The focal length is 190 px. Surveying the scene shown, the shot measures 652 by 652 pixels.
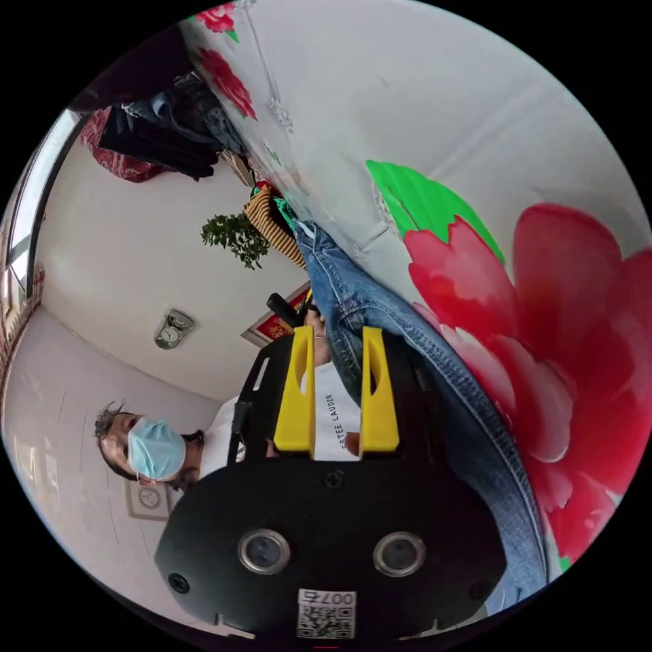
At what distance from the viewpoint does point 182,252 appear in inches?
49.95

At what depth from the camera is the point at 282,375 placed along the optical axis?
85 mm

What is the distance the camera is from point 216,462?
296 mm

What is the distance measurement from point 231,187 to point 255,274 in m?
0.80

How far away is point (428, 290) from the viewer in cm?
9.4

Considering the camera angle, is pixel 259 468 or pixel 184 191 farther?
pixel 184 191

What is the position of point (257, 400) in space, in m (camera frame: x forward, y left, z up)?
(0.074, 0.030, -0.028)

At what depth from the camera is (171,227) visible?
1089mm

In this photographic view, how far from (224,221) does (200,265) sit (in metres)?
0.75

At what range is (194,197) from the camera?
1.02 metres

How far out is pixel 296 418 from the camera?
6.8 cm

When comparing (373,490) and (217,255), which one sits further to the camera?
(217,255)

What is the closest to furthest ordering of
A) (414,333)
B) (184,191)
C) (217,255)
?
1. (414,333)
2. (184,191)
3. (217,255)

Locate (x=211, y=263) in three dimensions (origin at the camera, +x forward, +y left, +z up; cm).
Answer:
(143.9, 102.7, 61.3)

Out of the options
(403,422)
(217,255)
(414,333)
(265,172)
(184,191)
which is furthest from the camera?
(217,255)

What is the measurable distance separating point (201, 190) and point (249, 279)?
0.91 m

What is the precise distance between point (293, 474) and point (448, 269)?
3.65 inches

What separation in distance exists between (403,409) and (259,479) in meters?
0.06

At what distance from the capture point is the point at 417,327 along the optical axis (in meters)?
0.11

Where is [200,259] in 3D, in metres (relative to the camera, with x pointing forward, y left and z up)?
(1.372, 1.115, 0.646)

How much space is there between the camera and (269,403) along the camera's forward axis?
7.2cm

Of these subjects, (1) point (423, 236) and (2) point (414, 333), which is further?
(2) point (414, 333)

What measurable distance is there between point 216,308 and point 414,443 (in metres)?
2.08
